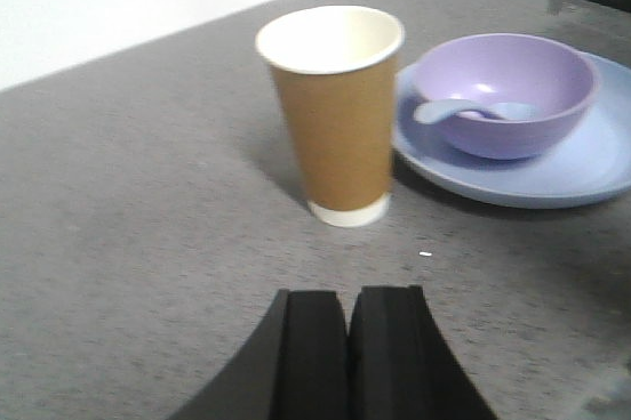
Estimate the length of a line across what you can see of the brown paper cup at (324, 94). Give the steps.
Physical size ≈ 14.3 cm
Edge pixels: (315, 213), (332, 6)
Size in the image = √((332 - 315)² + (213 - 6)²) = 208 px
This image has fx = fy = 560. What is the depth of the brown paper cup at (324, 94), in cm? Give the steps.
Depth = focal length · physical size / size in the image = 560 · 14.3 / 208 = 38.5 cm
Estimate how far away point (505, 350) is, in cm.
31.4
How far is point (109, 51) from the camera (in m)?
0.658
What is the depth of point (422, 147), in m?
0.443
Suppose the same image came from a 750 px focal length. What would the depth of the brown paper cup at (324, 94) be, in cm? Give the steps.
Depth = focal length · physical size / size in the image = 750 · 14.3 / 208 = 51.6 cm
